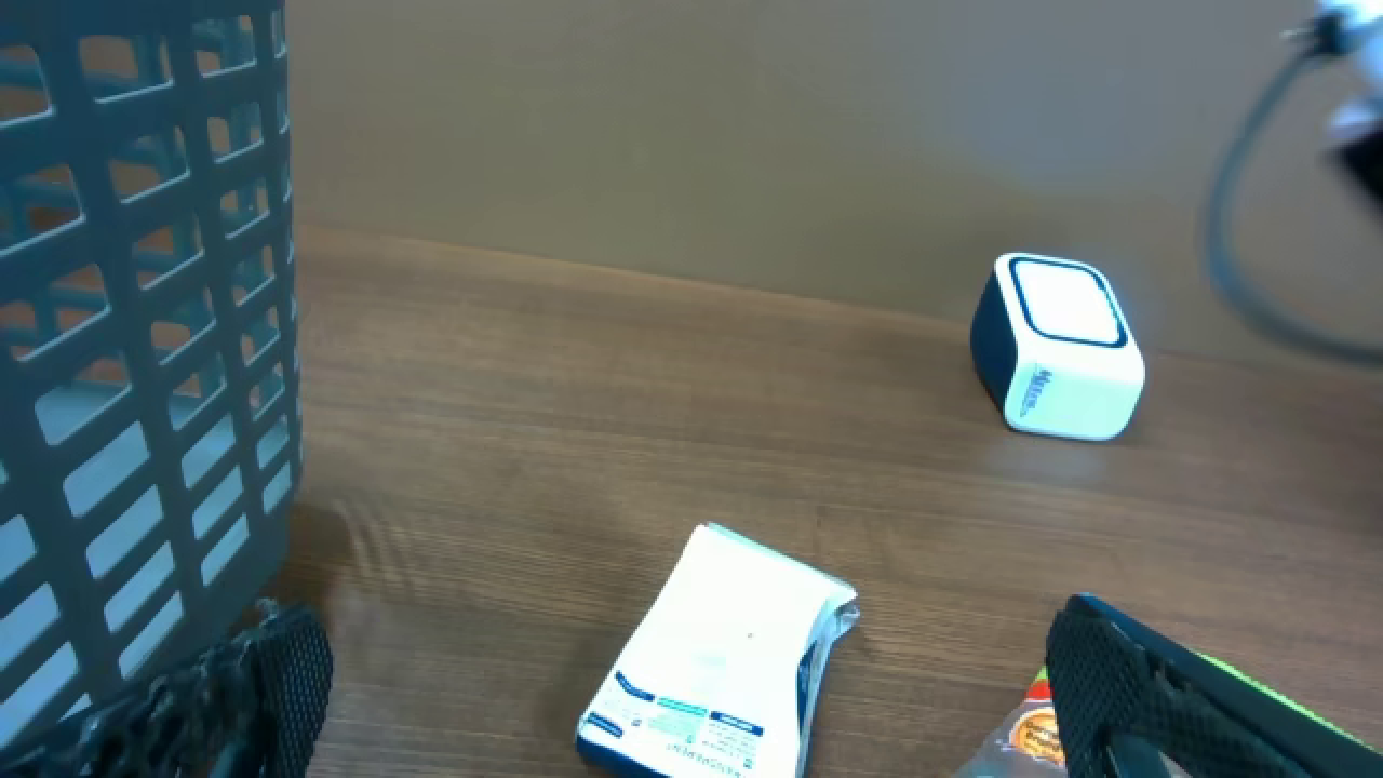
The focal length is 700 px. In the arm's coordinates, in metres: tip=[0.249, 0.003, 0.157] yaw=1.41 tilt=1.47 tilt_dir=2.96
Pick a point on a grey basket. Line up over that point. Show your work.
Grey basket: at (152, 409)
Going straight down, the gripper lands: below the image
Gap right in the image ≈ -0.141 m
Gap up in the image ≈ 0.094 m
Image right, in the arm's axes = (cos(yaw), sin(yaw)) = (cos(1.41), sin(1.41)) = (0.160, 0.987)
Image up, in the arm's axes = (-sin(yaw), cos(yaw)) = (-0.987, 0.160)
Move = gap right * image right + gap up * image up = -0.141 * (0.160, 0.987) + 0.094 * (-0.987, 0.160) = (-0.115, -0.124) m
New position = tip + move = (0.249, 0.003) + (-0.115, -0.124) = (0.134, -0.121) m
Distance to move = sqrt((-0.115)^2 + (-0.124)^2) = 0.169 m
Lined up already (within 0.02 m)? 0.169 >= 0.02, so no
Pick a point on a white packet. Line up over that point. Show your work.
White packet: at (699, 714)
Going straight down, the gripper lands: below the image
Gap right in the image ≈ 0.025 m
Gap up in the image ≈ 0.086 m
Image right, in the arm's axes = (cos(yaw), sin(yaw)) = (cos(1.41), sin(1.41)) = (0.160, 0.987)
Image up, in the arm's axes = (-sin(yaw), cos(yaw)) = (-0.987, 0.160)
Move = gap right * image right + gap up * image up = 0.025 * (0.160, 0.987) + 0.086 * (-0.987, 0.160) = (-0.081, 0.038) m
New position = tip + move = (0.249, 0.003) + (-0.081, 0.038) = (0.168, 0.041) m
Distance to move = sqrt((-0.081)^2 + 0.038^2) = 0.089 m
Lined up already (within 0.02 m)? 0.089 >= 0.02, so no
